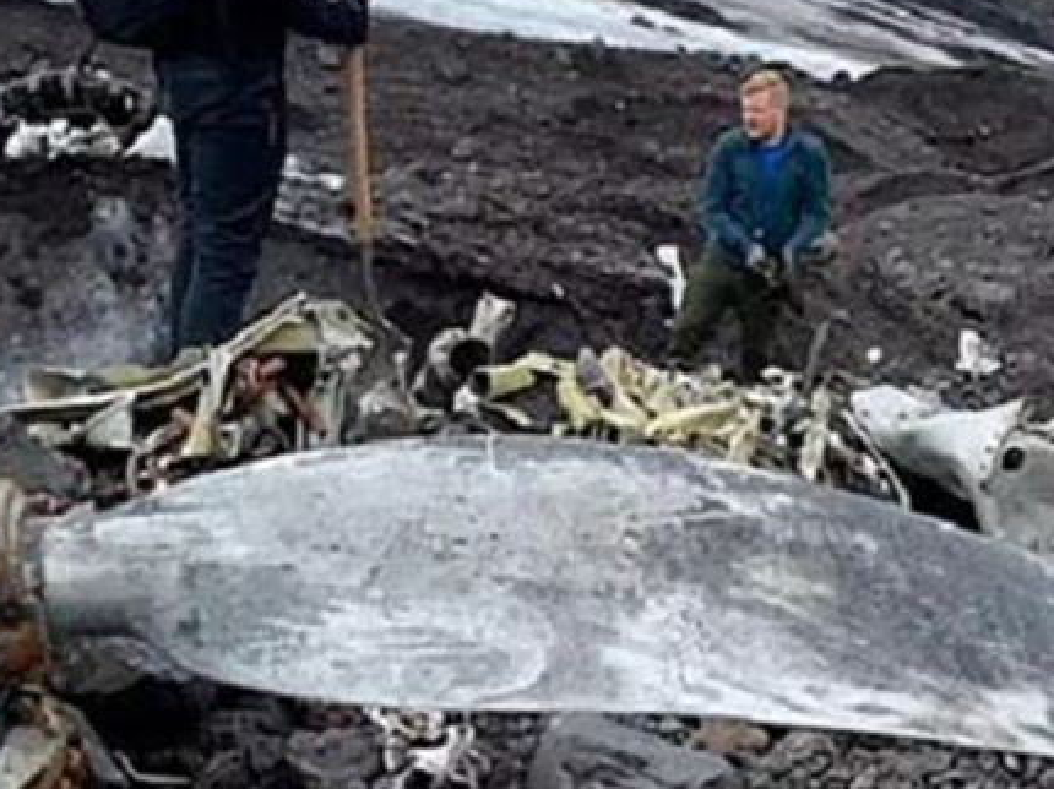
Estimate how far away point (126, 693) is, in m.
4.070
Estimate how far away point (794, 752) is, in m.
4.062
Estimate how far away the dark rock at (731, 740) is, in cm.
409.8
